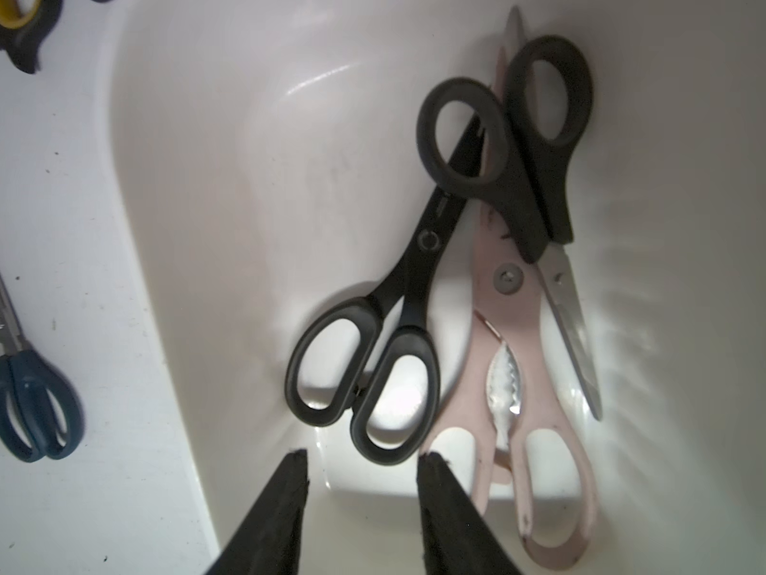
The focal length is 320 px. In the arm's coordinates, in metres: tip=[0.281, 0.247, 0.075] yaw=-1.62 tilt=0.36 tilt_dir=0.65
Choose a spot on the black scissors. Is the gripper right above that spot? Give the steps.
Black scissors: at (365, 310)
Going straight down, the gripper lands at: (386, 378)
Offset right in the picture ~ -0.010 m
Offset up in the picture ~ 0.031 m
Picture right, in the arm's axes = (cos(yaw), sin(yaw)) = (cos(-1.62), sin(-1.62)) = (-0.049, -0.999)
Picture up, in the arm's axes = (-sin(yaw), cos(yaw)) = (0.999, -0.049)
Move = offset right * picture right + offset up * picture up = -0.010 * (-0.049, -0.999) + 0.031 * (0.999, -0.049) = (0.031, 0.008) m
New position = tip + move = (0.281, 0.247) + (0.031, 0.008) = (0.312, 0.255) m
Length of the move = sqrt(0.031**2 + 0.008**2) = 0.032 m
Lined up (within 0.02 m)? 0.032 >= 0.02, so no
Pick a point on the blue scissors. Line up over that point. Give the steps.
Blue scissors: at (27, 382)
Going straight down, the gripper lands at: (386, 378)
Offset right in the picture ~ -0.227 m
Offset up in the picture ~ -0.027 m
Picture right, in the arm's axes = (cos(yaw), sin(yaw)) = (cos(-1.62), sin(-1.62)) = (-0.049, -0.999)
Picture up, in the arm's axes = (-sin(yaw), cos(yaw)) = (0.999, -0.049)
Move = offset right * picture right + offset up * picture up = -0.227 * (-0.049, -0.999) + (-0.027) * (0.999, -0.049) = (-0.016, 0.228) m
New position = tip + move = (0.281, 0.247) + (-0.016, 0.228) = (0.265, 0.475) m
Length of the move = sqrt((-0.016)**2 + 0.228**2) = 0.229 m
Lined up already (within 0.02 m)? 0.229 >= 0.02, so no
